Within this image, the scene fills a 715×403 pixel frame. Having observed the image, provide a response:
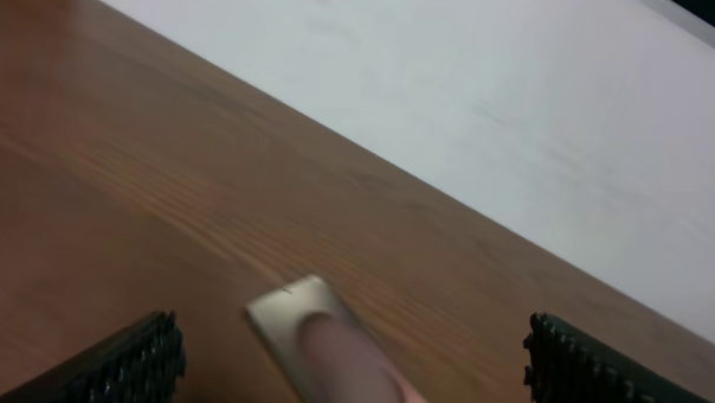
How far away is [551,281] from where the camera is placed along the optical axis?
1.845 feet

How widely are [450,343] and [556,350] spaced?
28.8cm

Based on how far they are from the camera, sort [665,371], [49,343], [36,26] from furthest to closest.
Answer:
[665,371] > [36,26] > [49,343]

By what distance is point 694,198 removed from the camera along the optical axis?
573mm

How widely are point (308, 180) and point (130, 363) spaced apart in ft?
1.276

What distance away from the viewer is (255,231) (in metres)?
0.354

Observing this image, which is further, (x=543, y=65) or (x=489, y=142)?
(x=489, y=142)

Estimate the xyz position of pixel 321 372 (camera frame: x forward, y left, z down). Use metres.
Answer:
(0.263, 0.025, 0.117)

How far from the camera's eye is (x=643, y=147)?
1.812 ft

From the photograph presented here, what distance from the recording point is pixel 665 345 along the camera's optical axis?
57.9cm

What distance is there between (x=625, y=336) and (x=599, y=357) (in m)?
0.594

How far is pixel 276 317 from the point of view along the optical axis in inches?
11.02

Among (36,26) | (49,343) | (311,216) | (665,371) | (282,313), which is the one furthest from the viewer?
(665,371)

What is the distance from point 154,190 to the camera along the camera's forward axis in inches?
13.17

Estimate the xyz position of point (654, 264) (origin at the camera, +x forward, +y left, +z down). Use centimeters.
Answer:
(63.2, -49.6, 10.6)

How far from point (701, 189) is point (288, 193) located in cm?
60.9

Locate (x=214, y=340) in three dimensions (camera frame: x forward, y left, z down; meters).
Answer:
(0.255, 0.094, 0.092)

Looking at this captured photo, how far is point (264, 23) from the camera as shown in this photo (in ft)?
1.816

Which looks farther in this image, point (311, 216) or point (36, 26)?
point (36, 26)

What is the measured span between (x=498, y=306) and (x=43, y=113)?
498mm

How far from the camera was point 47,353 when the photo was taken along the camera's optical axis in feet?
0.676

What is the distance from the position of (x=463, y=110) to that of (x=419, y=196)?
142mm

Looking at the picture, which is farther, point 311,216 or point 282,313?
point 311,216
